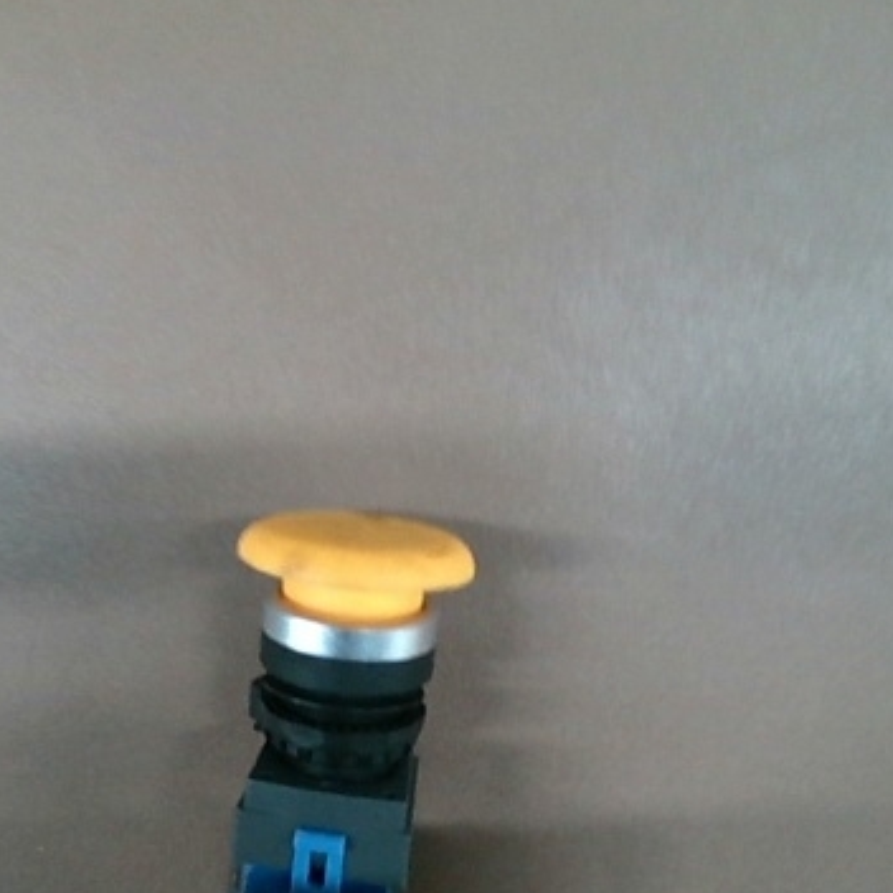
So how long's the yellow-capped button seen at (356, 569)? Estimated 3.7 centimetres.
